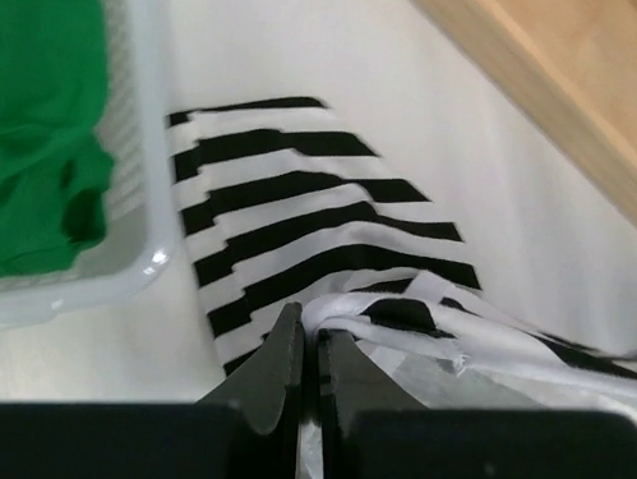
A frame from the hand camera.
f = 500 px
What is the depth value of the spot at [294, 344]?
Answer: 10.7 cm
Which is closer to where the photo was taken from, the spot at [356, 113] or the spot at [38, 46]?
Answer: the spot at [38, 46]
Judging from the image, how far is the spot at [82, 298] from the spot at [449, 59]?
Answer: 38.3 cm
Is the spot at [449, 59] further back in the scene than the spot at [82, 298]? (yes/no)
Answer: yes
